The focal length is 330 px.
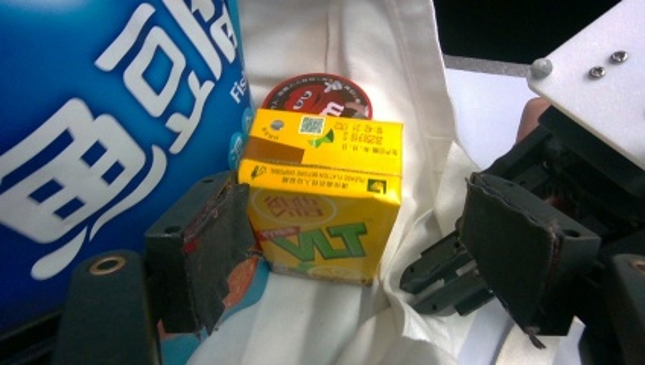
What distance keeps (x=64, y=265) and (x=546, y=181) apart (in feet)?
0.61

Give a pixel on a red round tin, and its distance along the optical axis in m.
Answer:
[317, 95], 0.192 m

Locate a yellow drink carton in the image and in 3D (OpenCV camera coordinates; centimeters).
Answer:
(323,206), at (0.0, 0.9, 12.9)

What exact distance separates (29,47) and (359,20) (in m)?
0.18

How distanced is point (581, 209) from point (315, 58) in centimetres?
17.3

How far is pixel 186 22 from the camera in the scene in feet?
0.38

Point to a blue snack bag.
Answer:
[98, 137]

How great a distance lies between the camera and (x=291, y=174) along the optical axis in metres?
0.12

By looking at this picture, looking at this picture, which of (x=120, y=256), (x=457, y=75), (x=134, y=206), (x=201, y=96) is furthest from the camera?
(x=457, y=75)

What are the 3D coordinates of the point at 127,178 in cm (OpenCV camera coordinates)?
(-5.4, -0.1, 9.1)

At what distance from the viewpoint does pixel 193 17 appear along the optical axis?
0.386 feet

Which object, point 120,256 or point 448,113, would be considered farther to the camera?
point 448,113

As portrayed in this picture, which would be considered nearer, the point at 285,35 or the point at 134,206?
the point at 134,206

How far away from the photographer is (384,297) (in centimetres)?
18.4

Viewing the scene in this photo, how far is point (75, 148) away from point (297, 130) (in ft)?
0.25

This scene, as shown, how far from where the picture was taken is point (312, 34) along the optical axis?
221mm

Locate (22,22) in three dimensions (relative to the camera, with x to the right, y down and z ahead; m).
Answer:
(-0.061, -0.033, 0.067)

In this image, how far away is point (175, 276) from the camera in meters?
0.07

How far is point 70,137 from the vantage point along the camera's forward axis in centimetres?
7.6

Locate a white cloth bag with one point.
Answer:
(365,46)

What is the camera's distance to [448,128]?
19.4 cm
